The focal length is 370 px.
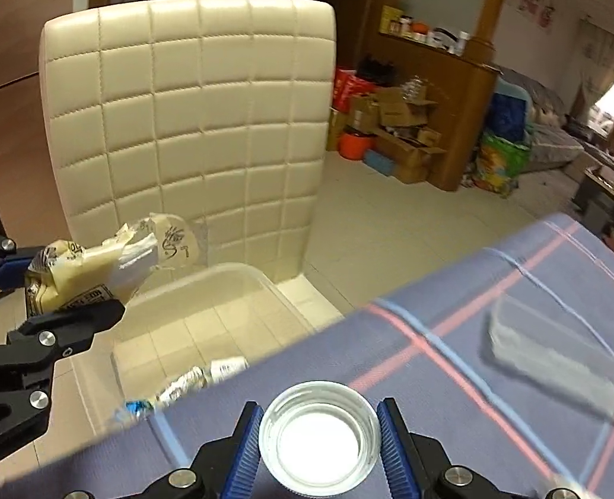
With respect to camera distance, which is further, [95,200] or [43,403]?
[95,200]

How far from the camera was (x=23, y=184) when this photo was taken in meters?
1.008

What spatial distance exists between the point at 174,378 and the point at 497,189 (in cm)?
251.2

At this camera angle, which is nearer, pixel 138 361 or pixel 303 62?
pixel 303 62

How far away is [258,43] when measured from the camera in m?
0.421

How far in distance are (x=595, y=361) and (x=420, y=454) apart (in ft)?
0.892

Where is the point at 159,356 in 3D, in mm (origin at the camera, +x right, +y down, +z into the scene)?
(-238, 164, 534)

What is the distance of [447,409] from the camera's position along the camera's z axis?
0.187 m

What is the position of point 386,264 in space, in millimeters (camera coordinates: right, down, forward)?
(339, 59, 1538)

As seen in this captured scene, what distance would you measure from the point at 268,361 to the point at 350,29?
104.86 inches

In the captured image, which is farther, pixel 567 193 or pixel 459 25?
pixel 567 193

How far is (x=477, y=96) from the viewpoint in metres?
1.858

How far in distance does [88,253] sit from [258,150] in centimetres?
40.1

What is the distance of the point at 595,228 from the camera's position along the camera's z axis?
2.336m

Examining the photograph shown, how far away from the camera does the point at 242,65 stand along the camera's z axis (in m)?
0.426

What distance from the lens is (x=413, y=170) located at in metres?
2.156

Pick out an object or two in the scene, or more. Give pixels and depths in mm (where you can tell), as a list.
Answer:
- white round cap [318,445]: 113 mm
- cream quilted chair [196,139]: 446 mm
- clear plastic tray [569,365]
- bin [237,276]: 483 mm

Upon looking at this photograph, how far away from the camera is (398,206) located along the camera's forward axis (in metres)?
1.951
